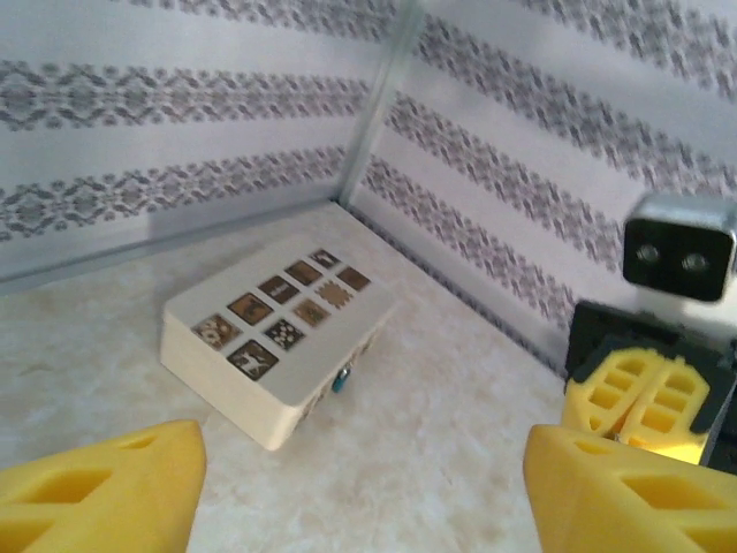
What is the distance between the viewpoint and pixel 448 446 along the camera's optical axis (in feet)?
1.835

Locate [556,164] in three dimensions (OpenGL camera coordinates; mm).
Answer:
(312, 185, -717)

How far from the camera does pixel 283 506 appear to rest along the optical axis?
17.14 inches

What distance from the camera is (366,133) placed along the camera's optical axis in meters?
0.900

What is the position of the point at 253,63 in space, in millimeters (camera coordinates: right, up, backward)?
(-149, 301, -627)

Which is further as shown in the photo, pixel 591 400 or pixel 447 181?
pixel 447 181

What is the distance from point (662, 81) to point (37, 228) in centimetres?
82.3

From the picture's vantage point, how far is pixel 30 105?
455 mm

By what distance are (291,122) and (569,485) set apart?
75.8 centimetres

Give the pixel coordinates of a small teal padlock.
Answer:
[336, 384]

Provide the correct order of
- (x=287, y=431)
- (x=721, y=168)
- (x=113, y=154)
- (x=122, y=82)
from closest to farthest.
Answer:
(x=287, y=431), (x=122, y=82), (x=113, y=154), (x=721, y=168)

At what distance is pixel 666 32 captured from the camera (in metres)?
0.589

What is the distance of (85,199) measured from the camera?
56.0 cm

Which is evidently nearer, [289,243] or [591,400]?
[591,400]

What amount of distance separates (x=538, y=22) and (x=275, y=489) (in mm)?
726

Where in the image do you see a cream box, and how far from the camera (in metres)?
[267, 347], 0.468 metres

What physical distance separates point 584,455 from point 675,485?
0.043ft

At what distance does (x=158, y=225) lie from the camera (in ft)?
2.203

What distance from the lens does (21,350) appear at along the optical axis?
0.461m
